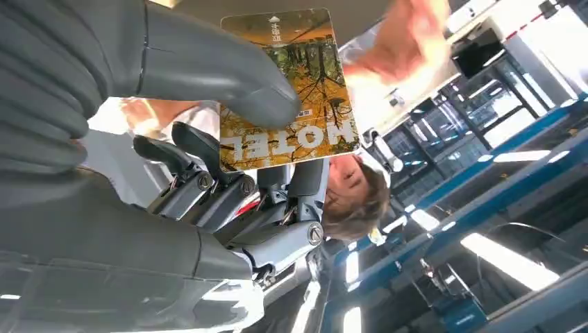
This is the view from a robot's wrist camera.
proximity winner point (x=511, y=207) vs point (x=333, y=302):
Point (x=511, y=207).
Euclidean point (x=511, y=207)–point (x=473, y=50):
184 centimetres.
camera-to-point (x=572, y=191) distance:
314 centimetres.
